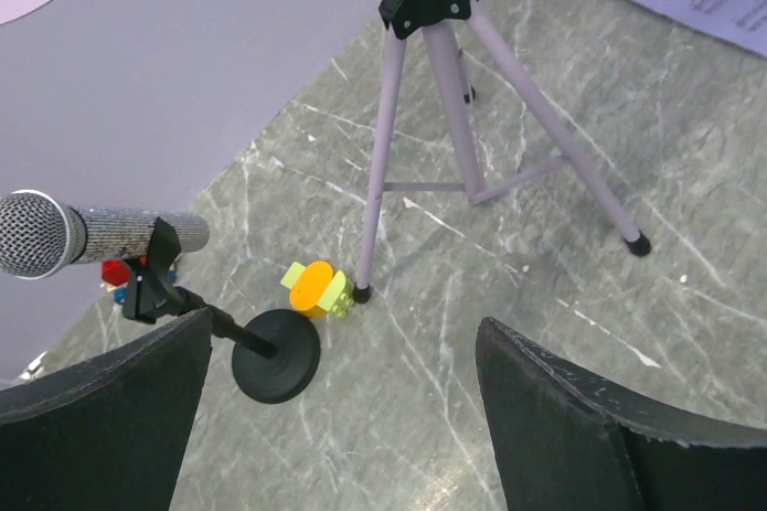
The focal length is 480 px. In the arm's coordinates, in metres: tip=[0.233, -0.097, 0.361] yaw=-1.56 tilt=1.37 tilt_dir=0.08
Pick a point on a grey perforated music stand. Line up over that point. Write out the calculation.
Grey perforated music stand: at (423, 21)
Going straight down, the gripper lands at: (481, 448)
Error right in the picture ≈ 0.021 m (measured in the arm's xy plane; from this camera angle, the point appears left of the landing spot)
Error up in the picture ≈ 0.232 m
Picture right, in the arm's axes = (cos(yaw), sin(yaw)) = (cos(-1.56), sin(-1.56)) = (0.011, -1.000)
Picture up, in the arm's axes = (-sin(yaw), cos(yaw)) = (1.000, 0.011)
Move = error right · picture right + error up · picture up = 0.021 · (0.011, -1.000) + 0.232 · (1.000, 0.011) = (0.232, -0.018) m
New position = tip + move = (0.233, -0.097) + (0.232, -0.018) = (0.465, -0.115) m
Length of the move = √(0.232² + (-0.018)²) = 0.233 m
Lined up before the move (within 0.02 m)? 0.233 ≥ 0.02, so no
